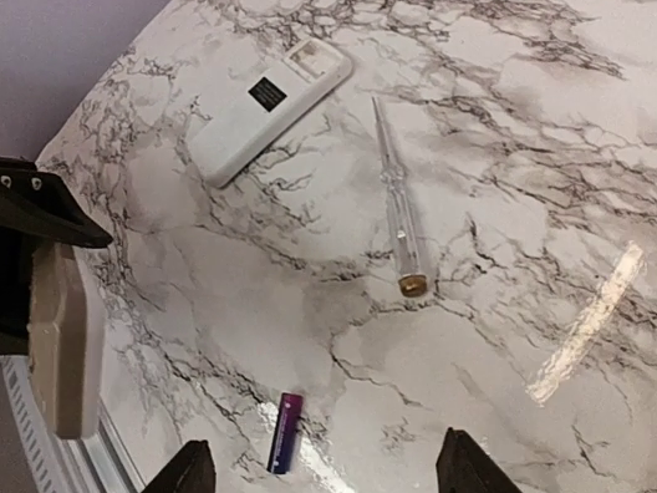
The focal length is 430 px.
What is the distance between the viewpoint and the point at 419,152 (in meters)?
0.241

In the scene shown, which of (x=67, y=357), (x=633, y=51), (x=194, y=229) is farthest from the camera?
(x=194, y=229)

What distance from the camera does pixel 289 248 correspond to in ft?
0.832

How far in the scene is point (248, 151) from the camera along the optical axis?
0.935ft

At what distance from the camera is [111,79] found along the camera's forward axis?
477mm

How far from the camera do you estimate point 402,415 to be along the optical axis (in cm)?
19.0

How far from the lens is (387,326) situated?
0.211 m

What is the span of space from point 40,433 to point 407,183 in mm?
361

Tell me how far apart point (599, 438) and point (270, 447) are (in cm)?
16.3

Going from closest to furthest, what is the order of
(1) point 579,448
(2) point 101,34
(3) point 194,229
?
(1) point 579,448 < (3) point 194,229 < (2) point 101,34

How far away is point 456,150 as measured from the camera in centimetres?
23.2

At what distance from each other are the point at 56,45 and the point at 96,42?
0.063 m

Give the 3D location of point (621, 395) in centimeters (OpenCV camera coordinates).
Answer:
(12.9, 6.5, 15.1)

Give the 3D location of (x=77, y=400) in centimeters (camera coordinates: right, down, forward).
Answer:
(-7.1, 4.4, 10.3)

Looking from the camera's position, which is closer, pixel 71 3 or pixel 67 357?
pixel 67 357

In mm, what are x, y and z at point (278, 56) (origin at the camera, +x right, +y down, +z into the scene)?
(-41, -158, 334)

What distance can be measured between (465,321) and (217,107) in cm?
26.4

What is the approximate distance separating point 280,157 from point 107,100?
0.312m

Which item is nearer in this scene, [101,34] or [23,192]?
[23,192]

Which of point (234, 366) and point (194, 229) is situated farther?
point (194, 229)

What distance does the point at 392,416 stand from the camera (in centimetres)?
19.2

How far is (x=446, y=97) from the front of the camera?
0.247 metres

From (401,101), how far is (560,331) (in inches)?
6.60
